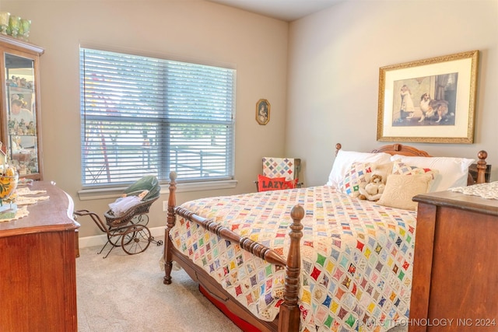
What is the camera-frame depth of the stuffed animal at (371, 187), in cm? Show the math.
Edges: (373, 174), (373, 201)
True span parallel to the image plane ≈ 23.9 cm
Apparent span = 201 - 174 = 27 px
Focal length ≈ 320 px
Distance = focal length · true span / apparent span = 320 · 23.9 / 27 = 283.3 cm
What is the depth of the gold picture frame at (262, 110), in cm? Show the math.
Edges: (263, 98), (262, 125)
True span parallel to the image plane ≈ 38.0 cm
Apparent span = √((263 - 262)² + (125 - 98)²) = 27 px
Distance = focal length · true span / apparent span = 320 · 38.0 / 27 = 450.4 cm
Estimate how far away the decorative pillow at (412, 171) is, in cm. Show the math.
Edges: (393, 166), (437, 174)
True span parallel to the image plane ≈ 38.7 cm
Apparent span = √((437 - 393)² + (174 - 166)²) = 45 px
Distance = focal length · true span / apparent span = 320 · 38.7 / 45 = 275.2 cm
